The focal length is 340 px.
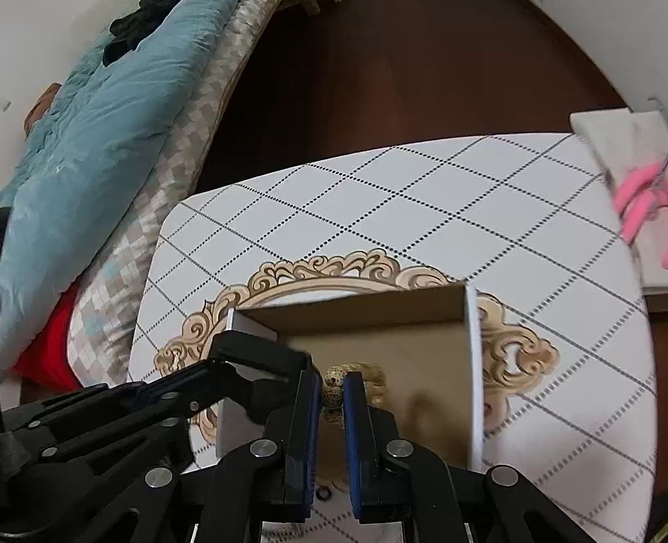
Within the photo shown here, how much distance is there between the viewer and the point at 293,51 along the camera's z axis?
57.37 inches

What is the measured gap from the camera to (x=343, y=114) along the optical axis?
109.9cm

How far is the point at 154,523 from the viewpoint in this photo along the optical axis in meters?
0.044

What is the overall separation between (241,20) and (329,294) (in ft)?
3.195

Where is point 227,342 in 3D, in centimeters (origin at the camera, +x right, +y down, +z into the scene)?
(-6.4, 4.3, 19.5)

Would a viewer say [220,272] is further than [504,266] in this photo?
Yes

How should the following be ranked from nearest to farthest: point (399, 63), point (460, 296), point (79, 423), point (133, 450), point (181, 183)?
1. point (133, 450)
2. point (79, 423)
3. point (460, 296)
4. point (181, 183)
5. point (399, 63)

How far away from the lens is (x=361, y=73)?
117.9cm

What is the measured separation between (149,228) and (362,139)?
0.737 m

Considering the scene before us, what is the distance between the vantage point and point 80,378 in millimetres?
390

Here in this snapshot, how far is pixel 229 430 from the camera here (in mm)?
225

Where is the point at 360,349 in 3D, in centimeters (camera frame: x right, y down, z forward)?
(2.2, 6.5, 28.1)

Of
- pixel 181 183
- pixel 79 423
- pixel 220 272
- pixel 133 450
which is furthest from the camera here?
pixel 181 183

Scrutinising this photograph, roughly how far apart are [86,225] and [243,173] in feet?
2.578

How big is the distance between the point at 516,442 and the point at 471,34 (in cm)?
150.1

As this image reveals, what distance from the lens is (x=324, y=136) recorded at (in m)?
1.083

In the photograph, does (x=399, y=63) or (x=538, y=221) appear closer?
(x=538, y=221)

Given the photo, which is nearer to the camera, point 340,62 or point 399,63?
point 399,63

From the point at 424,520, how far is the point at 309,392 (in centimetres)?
6.0

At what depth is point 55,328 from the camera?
39.1 cm

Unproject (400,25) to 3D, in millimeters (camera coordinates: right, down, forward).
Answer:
(312, -1156, 1268)

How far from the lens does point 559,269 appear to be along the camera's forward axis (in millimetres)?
246

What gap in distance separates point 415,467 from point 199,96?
0.763 metres
